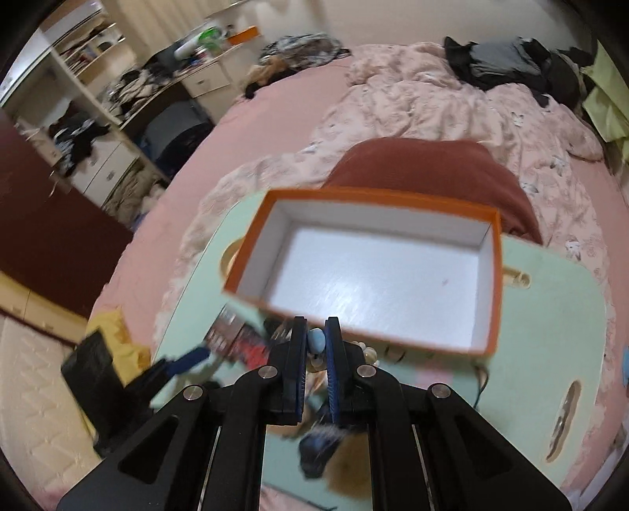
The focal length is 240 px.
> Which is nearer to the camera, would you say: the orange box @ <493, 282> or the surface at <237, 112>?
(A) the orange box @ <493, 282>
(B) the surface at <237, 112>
(A) the orange box @ <493, 282>
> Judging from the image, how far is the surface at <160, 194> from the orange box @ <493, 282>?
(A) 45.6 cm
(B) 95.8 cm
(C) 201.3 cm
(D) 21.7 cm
(C) 201.3 cm
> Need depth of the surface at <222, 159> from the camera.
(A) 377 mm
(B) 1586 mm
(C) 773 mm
(C) 773 mm
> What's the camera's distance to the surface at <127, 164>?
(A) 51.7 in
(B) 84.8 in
(A) 51.7 in
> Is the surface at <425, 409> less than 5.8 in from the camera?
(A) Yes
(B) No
(A) Yes
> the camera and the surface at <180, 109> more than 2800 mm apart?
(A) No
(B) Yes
(A) No
